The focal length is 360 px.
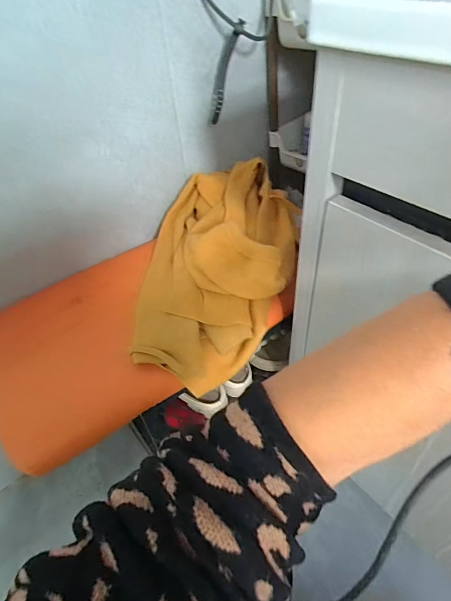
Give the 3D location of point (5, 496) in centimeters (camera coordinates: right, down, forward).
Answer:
(-52.4, 46.6, 85.7)

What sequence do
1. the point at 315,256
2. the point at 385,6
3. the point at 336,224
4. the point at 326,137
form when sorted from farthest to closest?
the point at 315,256 > the point at 336,224 > the point at 326,137 > the point at 385,6

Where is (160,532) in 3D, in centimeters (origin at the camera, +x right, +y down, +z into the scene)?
(-2.7, 9.7, 15.0)

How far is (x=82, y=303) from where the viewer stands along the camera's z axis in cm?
55.5

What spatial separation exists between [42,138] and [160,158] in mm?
193

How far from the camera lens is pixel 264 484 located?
0.168m

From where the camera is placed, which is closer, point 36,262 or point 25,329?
point 25,329

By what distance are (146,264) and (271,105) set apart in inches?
15.83

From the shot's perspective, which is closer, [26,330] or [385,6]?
[385,6]

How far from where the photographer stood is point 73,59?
48.1cm

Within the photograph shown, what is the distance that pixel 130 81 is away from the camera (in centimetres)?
54.2

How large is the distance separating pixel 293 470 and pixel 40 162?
21.60 inches

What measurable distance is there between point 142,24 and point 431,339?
580 mm

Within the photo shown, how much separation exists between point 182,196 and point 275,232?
198 millimetres

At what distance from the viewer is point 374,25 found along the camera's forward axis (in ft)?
0.799

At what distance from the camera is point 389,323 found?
180 millimetres

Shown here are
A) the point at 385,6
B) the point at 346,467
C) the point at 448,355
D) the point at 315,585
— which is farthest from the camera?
the point at 315,585

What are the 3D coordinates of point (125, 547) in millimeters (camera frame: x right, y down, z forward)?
(-41, 102, 148)

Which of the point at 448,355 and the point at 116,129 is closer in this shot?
the point at 448,355

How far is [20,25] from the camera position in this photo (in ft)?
1.408

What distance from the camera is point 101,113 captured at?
0.540 metres

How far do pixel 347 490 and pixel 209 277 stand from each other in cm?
56.3

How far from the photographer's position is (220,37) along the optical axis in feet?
1.944
